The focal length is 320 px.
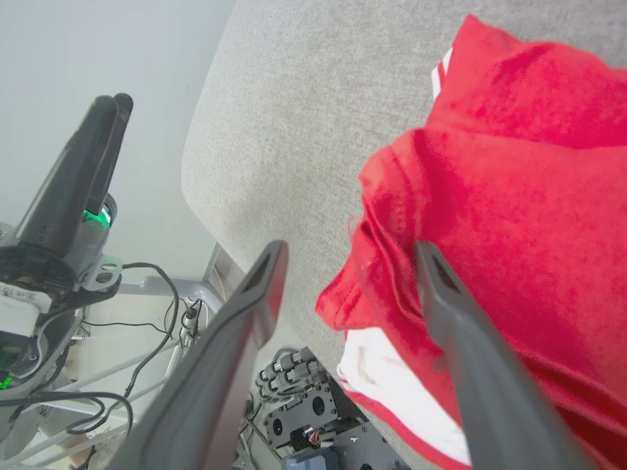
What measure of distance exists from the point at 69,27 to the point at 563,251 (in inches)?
27.83

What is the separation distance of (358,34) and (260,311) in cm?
20.6

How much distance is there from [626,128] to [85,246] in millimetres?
284

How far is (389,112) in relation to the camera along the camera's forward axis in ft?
0.587

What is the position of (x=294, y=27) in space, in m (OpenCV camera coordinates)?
(-0.016, -0.184, 0.279)

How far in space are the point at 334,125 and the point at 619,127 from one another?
0.155m

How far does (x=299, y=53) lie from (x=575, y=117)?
0.733 feet

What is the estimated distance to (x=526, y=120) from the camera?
113 millimetres

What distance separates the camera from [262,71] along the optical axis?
31.1cm

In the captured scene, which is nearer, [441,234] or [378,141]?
[441,234]

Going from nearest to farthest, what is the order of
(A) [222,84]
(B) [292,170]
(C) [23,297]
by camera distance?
1. (C) [23,297]
2. (B) [292,170]
3. (A) [222,84]

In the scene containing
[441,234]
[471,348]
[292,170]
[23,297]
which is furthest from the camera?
[292,170]

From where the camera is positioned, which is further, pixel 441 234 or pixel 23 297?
pixel 23 297

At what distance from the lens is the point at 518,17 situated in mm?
129

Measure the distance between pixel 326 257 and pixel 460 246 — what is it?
98 millimetres

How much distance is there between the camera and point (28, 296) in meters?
0.176

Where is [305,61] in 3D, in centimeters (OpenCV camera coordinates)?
(-0.6, -14.0, 25.5)

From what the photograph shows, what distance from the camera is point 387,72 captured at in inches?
7.27

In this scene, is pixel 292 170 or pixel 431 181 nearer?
pixel 431 181

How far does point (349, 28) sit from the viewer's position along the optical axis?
0.219 m

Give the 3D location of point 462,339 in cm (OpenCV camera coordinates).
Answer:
(3.2, 2.3, 6.6)

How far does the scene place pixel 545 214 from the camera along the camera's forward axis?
105mm

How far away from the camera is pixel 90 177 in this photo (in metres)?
0.182
